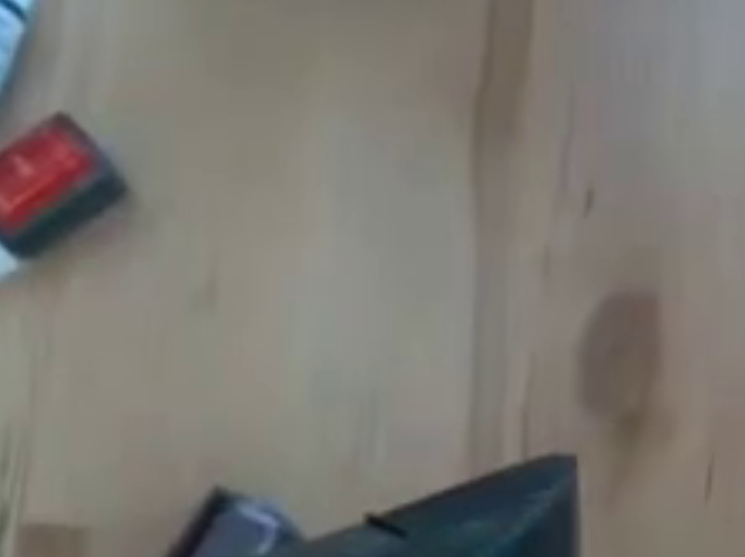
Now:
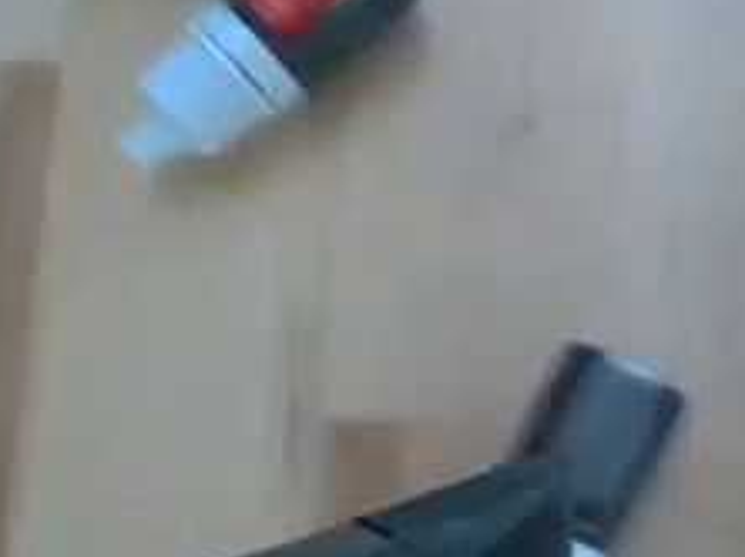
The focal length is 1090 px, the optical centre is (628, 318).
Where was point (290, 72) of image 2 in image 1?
[9, 250]
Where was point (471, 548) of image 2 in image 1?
on the gripper
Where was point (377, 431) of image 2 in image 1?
[68, 535]
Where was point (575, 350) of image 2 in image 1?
[215, 494]
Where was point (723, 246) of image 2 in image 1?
[355, 406]
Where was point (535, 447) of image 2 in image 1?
out of view
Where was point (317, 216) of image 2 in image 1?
[29, 359]
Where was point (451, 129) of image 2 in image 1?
[148, 295]
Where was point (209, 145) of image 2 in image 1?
out of view
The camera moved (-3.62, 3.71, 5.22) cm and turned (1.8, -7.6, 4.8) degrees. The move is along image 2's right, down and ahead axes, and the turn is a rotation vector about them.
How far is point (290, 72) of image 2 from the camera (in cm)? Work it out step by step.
Same point in image 1: (9, 250)
Lens distortion: small
With the camera's turn undone = (9, 250) rotated by (-1.8, 7.6, -4.8) degrees = (186, 330)
Disparity in y = 330 − 72 = 258 px
Pixels from centre = 330 − 318 = 12 px
Depth = (focal length × move down − pixels from centre × move ahead) / disparity = (1090 × 3.71 − 12 × 5.22) / 258 = (4043.9 − 62.64) / 258 = 3981.26 / 258 = 15.4 cm
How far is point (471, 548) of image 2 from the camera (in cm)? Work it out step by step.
Same point in image 1: it moves with the camera, so can't triangulate
Depth by eye ≈ 8.2 cm
